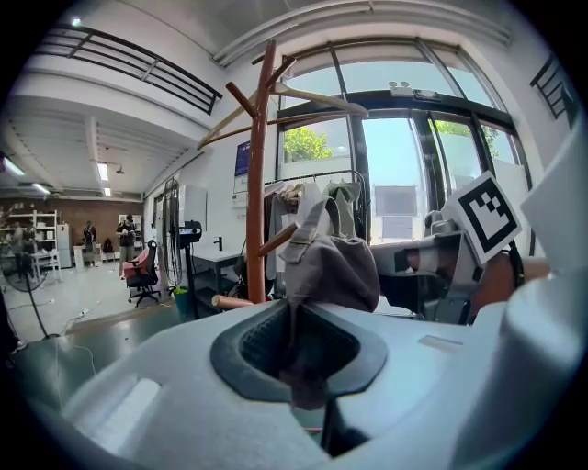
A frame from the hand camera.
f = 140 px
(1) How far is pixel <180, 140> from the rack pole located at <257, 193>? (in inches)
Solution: 90.5 inches.
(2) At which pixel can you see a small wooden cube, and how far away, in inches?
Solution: Not found.
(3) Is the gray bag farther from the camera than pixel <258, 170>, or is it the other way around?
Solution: Pixel <258, 170>.
